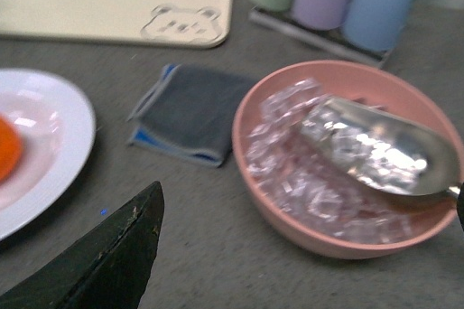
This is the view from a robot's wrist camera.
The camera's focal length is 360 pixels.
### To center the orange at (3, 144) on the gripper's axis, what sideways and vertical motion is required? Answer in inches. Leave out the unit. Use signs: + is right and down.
[-10.5, 5.1]

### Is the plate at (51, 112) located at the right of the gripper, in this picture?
Nope.

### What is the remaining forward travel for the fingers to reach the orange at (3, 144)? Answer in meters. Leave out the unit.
0.201

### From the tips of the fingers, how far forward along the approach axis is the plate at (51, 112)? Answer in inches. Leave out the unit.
10.4

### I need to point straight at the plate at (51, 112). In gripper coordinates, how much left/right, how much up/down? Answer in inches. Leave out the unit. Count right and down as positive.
[-10.0, 5.1]

